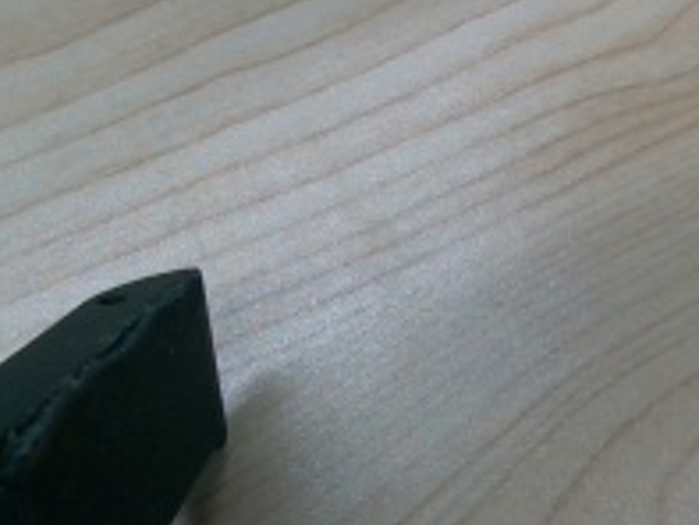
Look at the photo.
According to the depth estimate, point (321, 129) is 123 millimeters from the camera.
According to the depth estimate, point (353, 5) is 133 millimeters from the camera.
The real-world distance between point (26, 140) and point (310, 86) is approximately 43 millimeters.
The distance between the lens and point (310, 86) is 127 millimeters.
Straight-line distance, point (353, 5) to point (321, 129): 25 millimeters.
